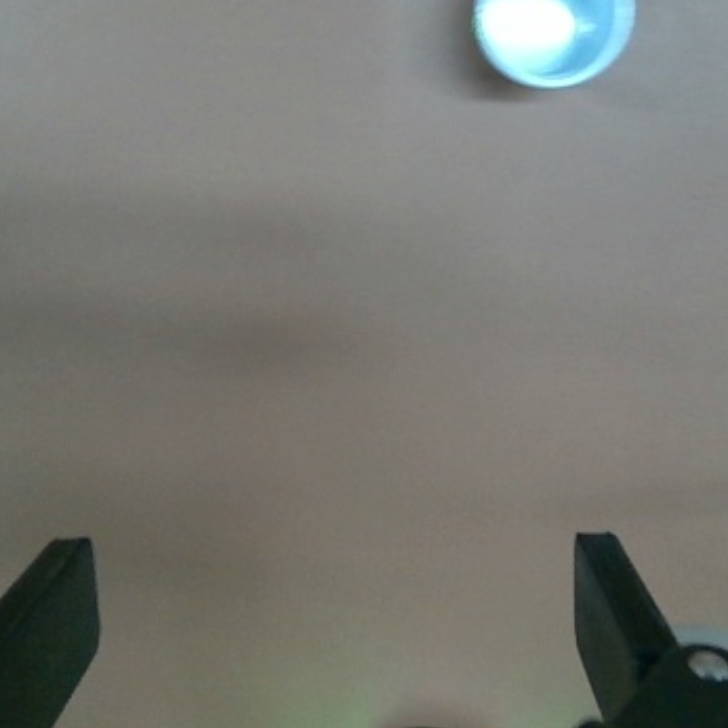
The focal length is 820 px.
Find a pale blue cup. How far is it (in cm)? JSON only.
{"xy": [556, 9], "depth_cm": 57.2}
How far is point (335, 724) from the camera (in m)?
0.704
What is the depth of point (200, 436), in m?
0.657
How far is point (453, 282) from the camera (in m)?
0.622
